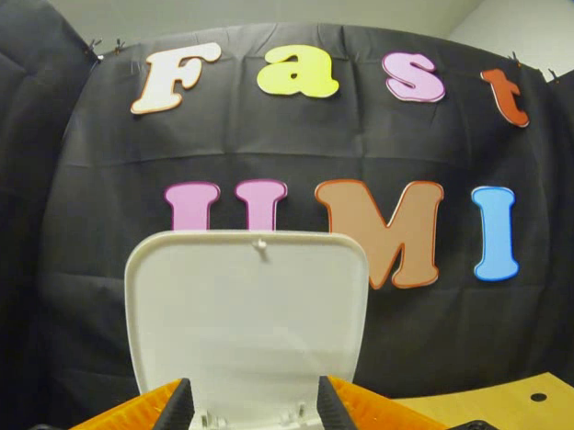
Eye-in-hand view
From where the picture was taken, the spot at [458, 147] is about 66.5cm away.
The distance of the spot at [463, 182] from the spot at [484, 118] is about 27.4cm.
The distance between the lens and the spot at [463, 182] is 65.1cm.
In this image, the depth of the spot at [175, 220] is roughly 66.5cm.
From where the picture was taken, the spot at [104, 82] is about 75.1cm away.
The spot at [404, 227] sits 63.4cm from the camera.
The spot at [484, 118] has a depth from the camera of 68.1cm.
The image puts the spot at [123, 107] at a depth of 72.4cm.
